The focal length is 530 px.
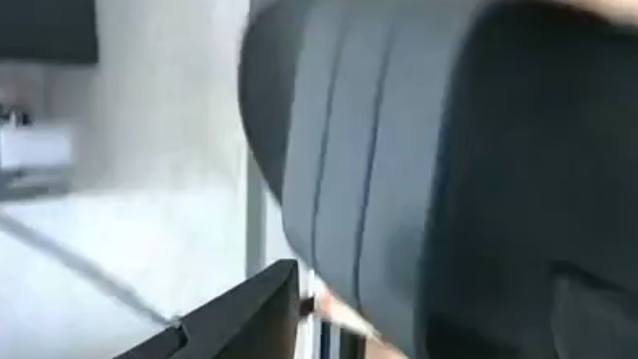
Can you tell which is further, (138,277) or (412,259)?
(138,277)

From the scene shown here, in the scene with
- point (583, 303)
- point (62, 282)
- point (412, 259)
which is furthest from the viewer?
point (62, 282)

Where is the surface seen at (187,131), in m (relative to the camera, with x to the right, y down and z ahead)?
(-0.460, -0.168, 1.922)

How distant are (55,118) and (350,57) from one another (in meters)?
2.829

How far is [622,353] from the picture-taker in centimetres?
7.3

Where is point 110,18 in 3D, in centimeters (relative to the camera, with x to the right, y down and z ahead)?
(-82.2, -64.3, 220.5)

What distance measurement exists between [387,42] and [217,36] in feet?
5.598

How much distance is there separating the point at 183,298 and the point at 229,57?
94.1 centimetres

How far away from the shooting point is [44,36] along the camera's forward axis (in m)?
2.140

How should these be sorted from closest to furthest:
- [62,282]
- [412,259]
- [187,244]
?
1. [412,259]
2. [187,244]
3. [62,282]

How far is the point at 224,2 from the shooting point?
170.3cm

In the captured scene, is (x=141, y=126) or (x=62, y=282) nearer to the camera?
(x=141, y=126)

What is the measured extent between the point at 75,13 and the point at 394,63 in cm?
239.4

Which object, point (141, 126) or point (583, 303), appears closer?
point (583, 303)

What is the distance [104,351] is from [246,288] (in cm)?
280.5

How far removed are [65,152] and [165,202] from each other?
2.811 feet

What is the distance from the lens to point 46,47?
2148 mm

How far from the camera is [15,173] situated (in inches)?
117.53

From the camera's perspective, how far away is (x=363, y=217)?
0.132 m

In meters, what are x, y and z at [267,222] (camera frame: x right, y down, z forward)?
(-0.154, 0.134, 1.664)

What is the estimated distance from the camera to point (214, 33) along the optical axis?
1.754 meters

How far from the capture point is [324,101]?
138 millimetres

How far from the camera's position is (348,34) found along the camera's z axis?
13.1 centimetres
